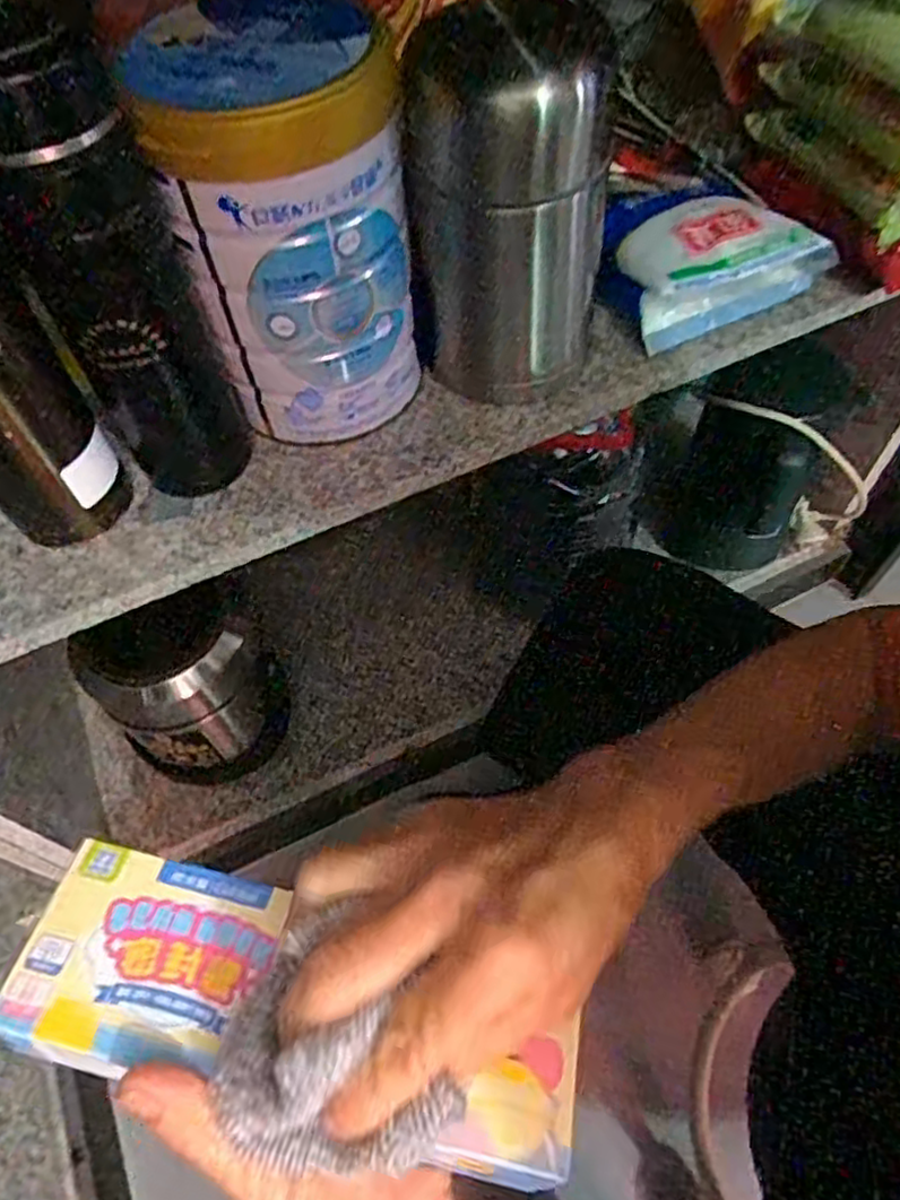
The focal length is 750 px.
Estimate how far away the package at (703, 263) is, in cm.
48.5
